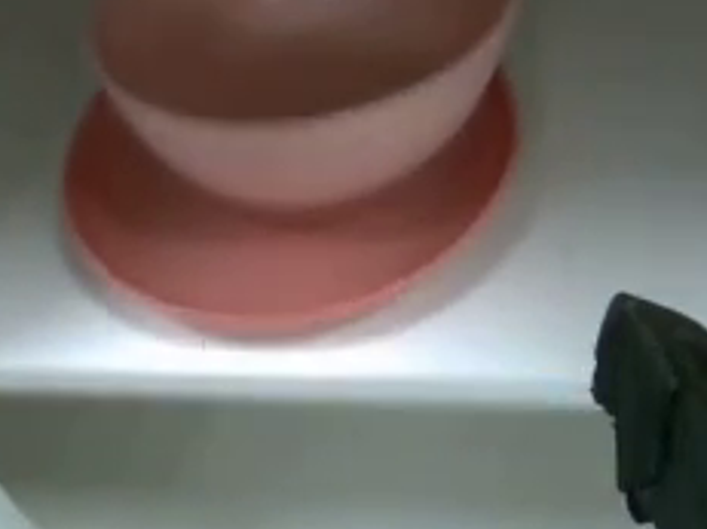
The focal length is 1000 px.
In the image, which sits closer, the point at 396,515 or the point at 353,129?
the point at 353,129

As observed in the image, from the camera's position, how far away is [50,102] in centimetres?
42.3

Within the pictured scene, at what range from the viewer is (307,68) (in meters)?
0.404

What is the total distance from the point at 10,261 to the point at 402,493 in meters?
0.317

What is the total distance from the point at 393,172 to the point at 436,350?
60mm

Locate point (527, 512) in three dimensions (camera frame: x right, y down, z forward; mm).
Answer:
(97, 145, 596)

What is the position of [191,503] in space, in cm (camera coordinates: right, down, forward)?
(-10.3, 15.1, 61.0)

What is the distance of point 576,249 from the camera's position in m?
0.358

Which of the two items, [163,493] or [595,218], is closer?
[595,218]

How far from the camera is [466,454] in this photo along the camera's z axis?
0.621 metres

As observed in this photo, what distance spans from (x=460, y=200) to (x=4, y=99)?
0.692 feet

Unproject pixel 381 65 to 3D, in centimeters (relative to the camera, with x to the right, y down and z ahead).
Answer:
(0.8, -7.6, 39.8)

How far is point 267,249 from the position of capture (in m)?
0.348

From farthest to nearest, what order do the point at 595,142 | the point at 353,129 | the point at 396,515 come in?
the point at 396,515 > the point at 595,142 > the point at 353,129

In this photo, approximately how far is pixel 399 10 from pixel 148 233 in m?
0.125

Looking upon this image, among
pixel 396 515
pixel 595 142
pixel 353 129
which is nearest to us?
pixel 353 129

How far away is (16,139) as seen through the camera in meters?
0.411

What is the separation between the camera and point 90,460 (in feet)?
2.069

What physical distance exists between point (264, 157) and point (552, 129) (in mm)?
131

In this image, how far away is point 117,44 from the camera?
34.7 cm

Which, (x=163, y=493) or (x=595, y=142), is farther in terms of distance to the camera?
(x=163, y=493)

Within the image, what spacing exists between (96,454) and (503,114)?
390 millimetres

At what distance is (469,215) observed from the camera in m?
0.344
